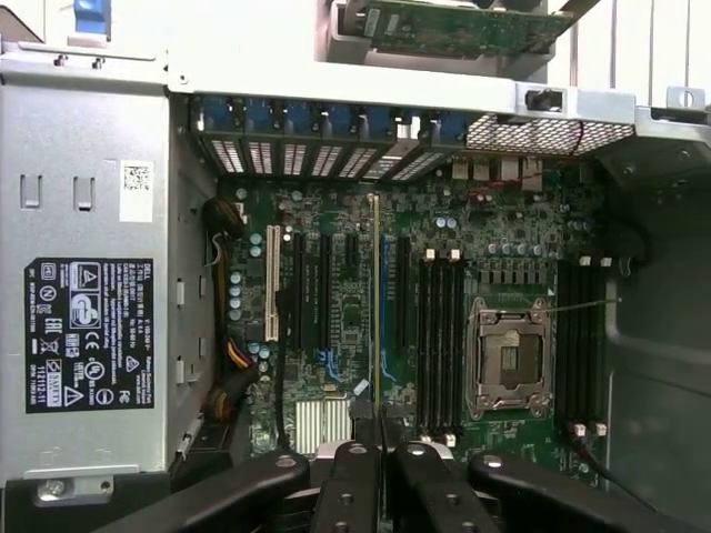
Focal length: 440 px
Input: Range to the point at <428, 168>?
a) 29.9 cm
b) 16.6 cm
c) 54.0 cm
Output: a) 29.9 cm
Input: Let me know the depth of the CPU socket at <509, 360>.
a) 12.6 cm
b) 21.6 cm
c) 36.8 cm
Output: c) 36.8 cm
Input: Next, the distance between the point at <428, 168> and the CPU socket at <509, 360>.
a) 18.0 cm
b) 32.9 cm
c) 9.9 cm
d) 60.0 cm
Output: a) 18.0 cm
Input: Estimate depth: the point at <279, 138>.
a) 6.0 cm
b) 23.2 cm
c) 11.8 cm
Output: b) 23.2 cm
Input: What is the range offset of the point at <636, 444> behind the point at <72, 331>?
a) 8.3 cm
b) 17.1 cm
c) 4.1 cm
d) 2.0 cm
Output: b) 17.1 cm
